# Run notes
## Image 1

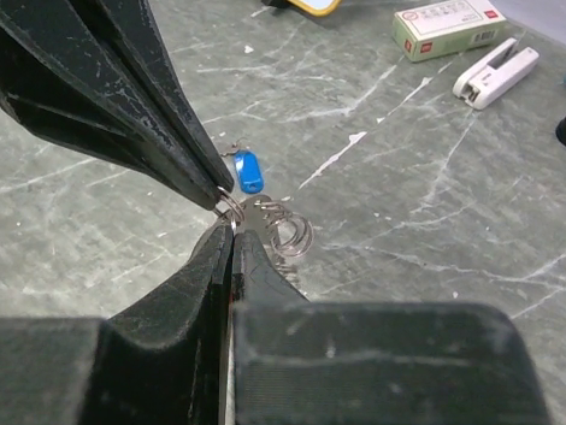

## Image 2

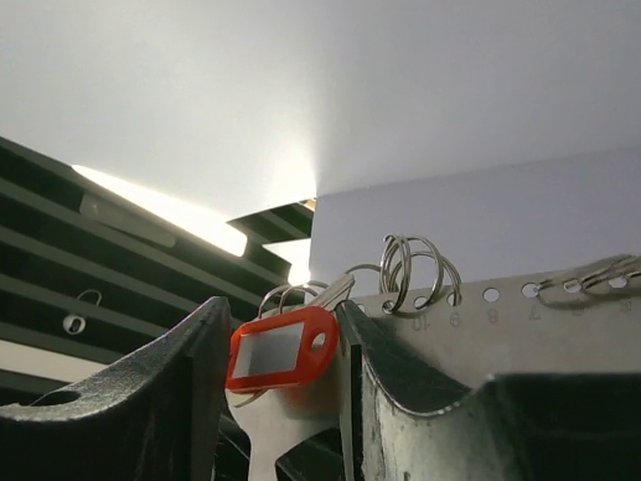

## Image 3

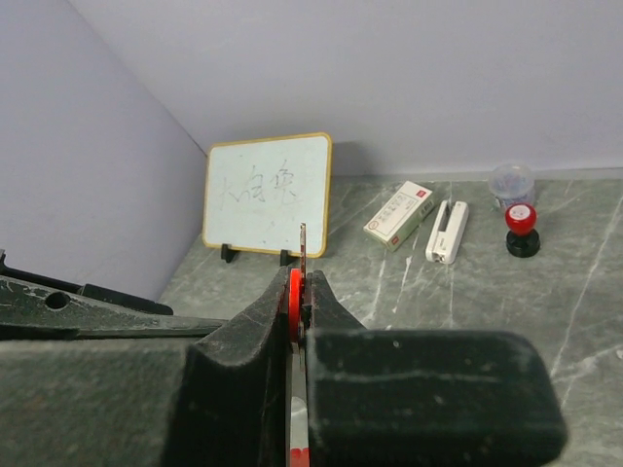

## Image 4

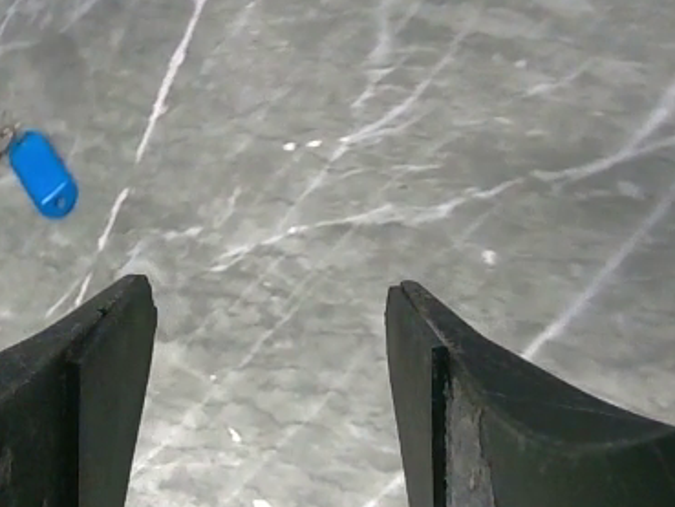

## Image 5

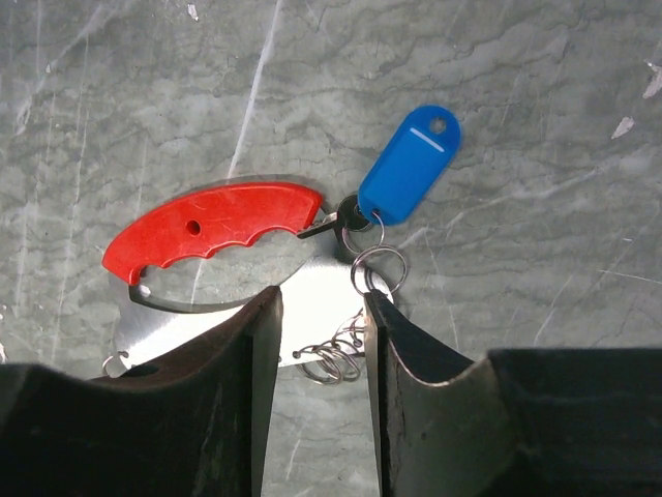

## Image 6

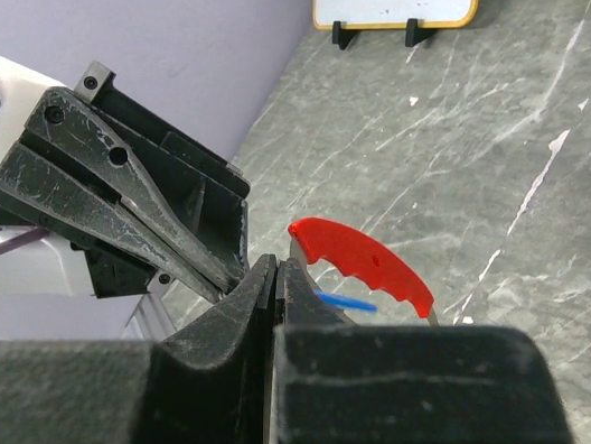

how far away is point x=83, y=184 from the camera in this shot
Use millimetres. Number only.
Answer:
185
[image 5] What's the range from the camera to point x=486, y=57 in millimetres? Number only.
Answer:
136
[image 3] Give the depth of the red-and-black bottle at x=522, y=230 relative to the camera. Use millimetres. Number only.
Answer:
477
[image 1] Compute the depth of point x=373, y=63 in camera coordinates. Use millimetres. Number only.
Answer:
543
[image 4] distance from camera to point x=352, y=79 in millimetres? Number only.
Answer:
295
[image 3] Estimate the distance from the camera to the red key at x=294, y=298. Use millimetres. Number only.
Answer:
107
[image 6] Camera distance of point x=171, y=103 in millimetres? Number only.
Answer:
706
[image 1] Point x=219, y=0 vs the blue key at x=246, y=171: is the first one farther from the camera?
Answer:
Yep
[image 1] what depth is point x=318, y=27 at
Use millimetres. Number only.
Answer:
577
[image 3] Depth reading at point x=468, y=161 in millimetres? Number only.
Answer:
649
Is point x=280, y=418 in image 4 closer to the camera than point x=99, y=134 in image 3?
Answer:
Yep
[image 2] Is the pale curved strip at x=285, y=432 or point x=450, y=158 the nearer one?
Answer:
pale curved strip at x=285, y=432
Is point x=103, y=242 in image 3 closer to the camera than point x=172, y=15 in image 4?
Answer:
Nope
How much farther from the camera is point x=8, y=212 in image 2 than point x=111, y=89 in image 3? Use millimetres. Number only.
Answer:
2065
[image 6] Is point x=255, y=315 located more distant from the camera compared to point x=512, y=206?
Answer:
Nope
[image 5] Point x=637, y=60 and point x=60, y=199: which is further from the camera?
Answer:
point x=60, y=199
